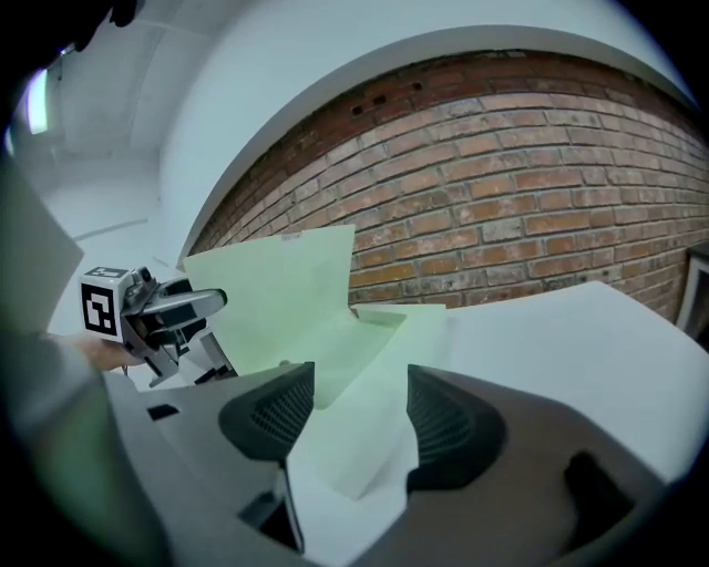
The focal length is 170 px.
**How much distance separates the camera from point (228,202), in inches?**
About 30.3 inches

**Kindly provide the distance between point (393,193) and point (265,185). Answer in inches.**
About 22.5 inches

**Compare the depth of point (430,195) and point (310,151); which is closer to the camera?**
Point (430,195)

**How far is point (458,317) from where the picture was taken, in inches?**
About 13.9 inches

